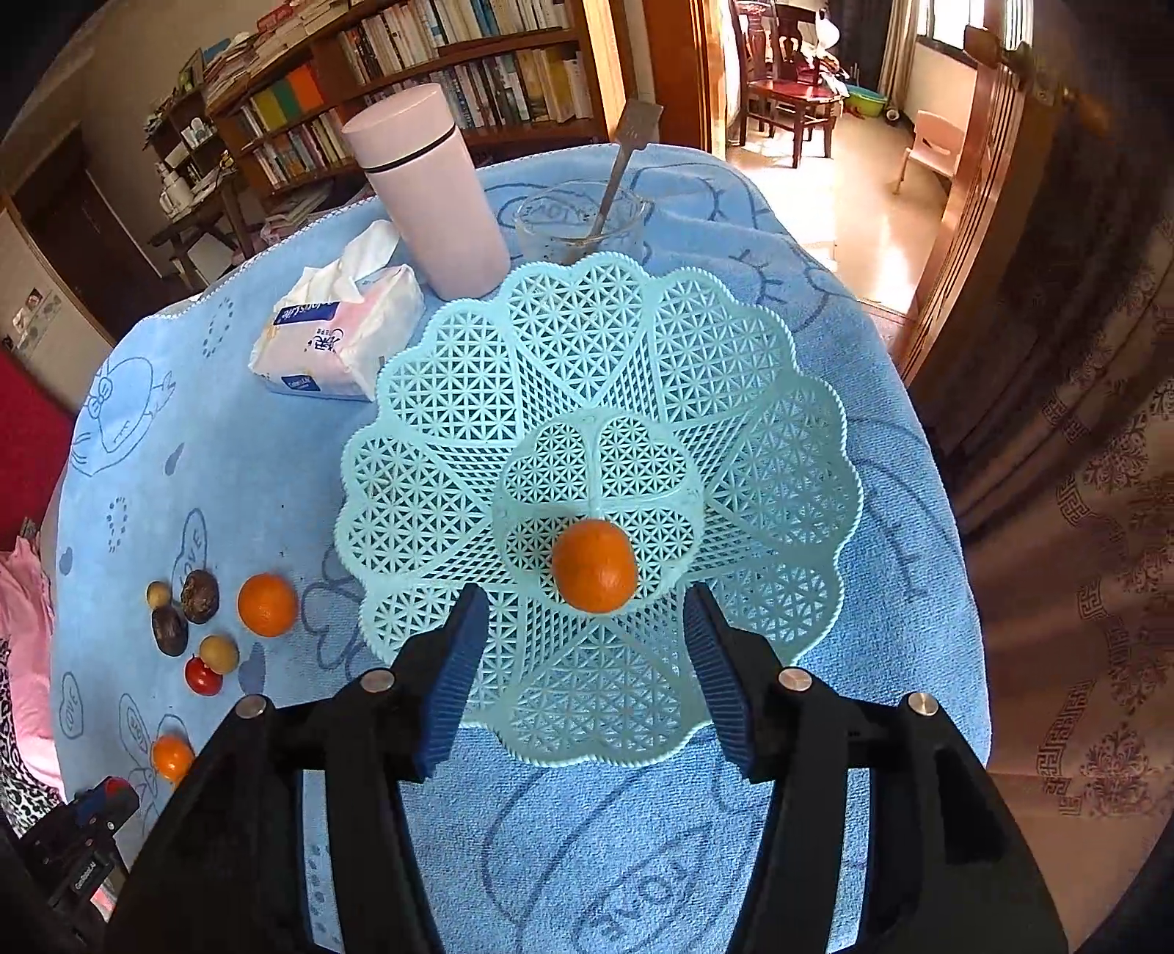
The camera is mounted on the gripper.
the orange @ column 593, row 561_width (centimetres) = 3.4
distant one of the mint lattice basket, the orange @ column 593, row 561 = mint lattice basket
